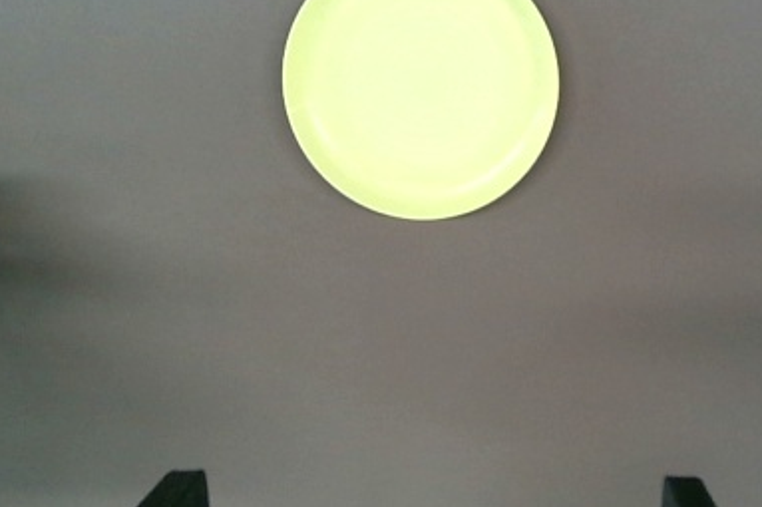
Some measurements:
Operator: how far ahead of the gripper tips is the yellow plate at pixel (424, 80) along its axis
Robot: 37.4 centimetres
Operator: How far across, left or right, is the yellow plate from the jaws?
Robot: Left 3.3 centimetres
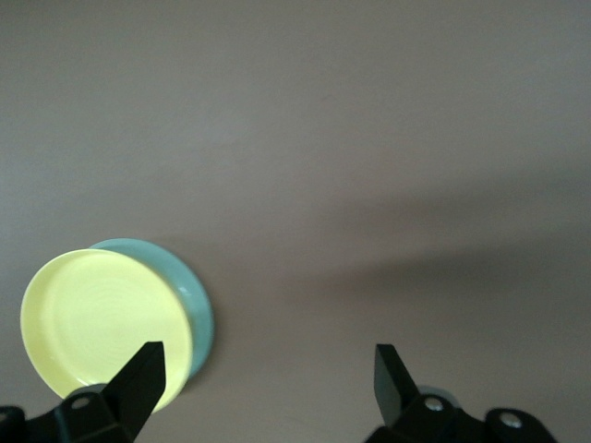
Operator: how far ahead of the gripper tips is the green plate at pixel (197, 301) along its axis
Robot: 20.0 centimetres
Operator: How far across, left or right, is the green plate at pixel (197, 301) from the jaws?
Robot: Left 9.1 centimetres
